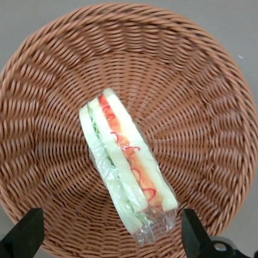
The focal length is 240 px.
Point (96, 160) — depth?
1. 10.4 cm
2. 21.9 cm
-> 2
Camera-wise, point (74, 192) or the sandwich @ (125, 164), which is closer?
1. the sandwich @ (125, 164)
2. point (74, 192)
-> 1
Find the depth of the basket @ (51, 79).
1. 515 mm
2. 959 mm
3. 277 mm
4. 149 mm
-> 3
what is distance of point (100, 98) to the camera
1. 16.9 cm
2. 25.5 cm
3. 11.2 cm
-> 2
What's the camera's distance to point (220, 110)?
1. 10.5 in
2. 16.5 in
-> 1
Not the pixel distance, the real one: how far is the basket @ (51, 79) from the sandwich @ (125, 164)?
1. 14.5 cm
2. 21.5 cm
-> 1
